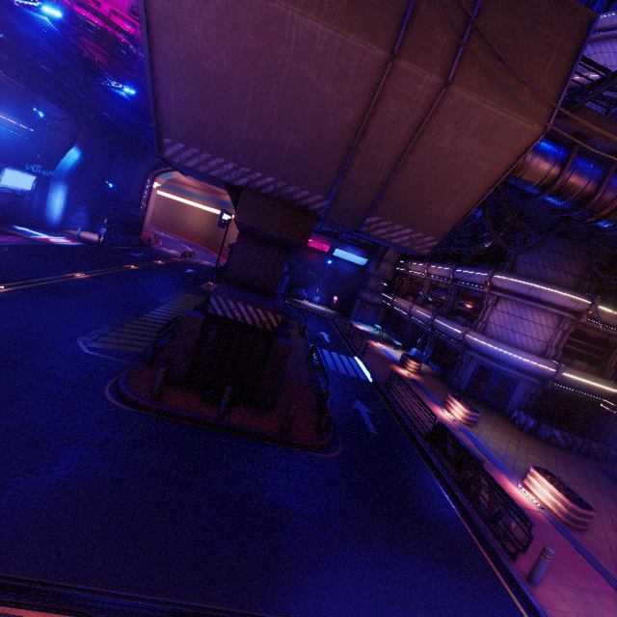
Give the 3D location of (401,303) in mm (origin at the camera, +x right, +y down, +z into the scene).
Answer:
(10677, -609, 35406)

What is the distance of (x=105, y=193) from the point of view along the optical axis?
3600 centimetres

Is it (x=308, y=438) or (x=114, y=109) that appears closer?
(x=308, y=438)

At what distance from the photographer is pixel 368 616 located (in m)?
6.04

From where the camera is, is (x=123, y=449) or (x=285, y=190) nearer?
(x=123, y=449)

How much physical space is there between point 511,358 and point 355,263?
24089mm

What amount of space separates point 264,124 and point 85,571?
10598mm

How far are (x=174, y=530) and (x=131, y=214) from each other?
39.2 metres

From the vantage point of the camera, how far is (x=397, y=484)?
1035 centimetres

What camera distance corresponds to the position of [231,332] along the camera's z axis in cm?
1105

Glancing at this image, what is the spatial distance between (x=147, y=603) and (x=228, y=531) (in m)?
3.07

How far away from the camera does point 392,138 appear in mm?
8492

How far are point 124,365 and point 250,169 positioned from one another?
8536mm

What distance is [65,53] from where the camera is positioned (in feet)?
60.9

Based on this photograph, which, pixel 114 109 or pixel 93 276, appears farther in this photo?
pixel 114 109

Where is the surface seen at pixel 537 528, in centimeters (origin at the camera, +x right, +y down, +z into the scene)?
(763, 734, 1028)

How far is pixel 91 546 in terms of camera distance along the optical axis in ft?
18.3

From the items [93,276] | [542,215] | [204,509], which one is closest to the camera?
[204,509]

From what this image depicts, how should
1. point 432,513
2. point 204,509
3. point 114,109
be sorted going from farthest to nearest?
point 114,109 → point 432,513 → point 204,509

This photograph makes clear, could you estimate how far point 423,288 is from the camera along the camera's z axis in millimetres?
33156

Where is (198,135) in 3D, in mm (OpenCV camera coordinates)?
(-3346, -5246, 9352)

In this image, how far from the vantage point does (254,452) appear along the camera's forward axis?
9453mm

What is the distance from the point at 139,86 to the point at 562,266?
4300cm
